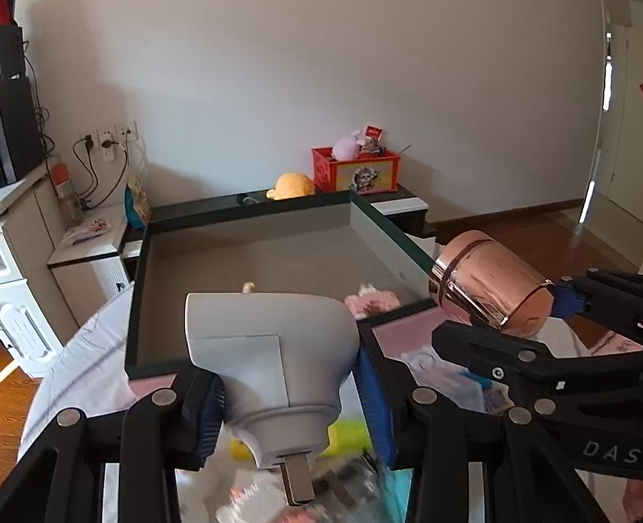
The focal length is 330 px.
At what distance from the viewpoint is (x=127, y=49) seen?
909 mm

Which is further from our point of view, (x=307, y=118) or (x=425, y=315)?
(x=307, y=118)

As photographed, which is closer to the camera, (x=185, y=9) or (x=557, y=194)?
(x=185, y=9)

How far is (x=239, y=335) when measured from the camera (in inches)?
3.49

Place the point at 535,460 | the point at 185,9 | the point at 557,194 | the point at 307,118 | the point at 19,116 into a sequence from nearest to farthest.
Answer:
the point at 535,460 → the point at 19,116 → the point at 185,9 → the point at 307,118 → the point at 557,194

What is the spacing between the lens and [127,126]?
1069 millimetres

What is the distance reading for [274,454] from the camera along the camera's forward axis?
0.08 m

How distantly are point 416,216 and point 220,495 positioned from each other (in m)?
1.27

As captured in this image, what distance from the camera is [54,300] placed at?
87.8 centimetres

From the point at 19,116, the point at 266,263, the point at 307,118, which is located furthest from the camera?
the point at 307,118

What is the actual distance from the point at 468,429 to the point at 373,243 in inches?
14.04

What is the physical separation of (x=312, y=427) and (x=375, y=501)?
0.14 m

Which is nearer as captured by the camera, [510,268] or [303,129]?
[510,268]

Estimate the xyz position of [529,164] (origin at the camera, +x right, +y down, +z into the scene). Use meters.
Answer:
(1.488, -0.660, 1.938)

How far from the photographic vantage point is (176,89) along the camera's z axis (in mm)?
1071

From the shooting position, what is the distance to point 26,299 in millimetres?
741

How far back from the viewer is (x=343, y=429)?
0.21 metres

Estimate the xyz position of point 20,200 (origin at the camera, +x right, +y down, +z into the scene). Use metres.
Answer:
(-0.952, -0.185, 0.714)

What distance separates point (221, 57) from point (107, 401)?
4.139ft

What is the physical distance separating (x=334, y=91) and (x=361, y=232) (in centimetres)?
109.8

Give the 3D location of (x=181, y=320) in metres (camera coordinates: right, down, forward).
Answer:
(-0.138, 0.060, 0.305)

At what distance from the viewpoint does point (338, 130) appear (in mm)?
1396

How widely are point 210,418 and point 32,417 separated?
0.27 meters
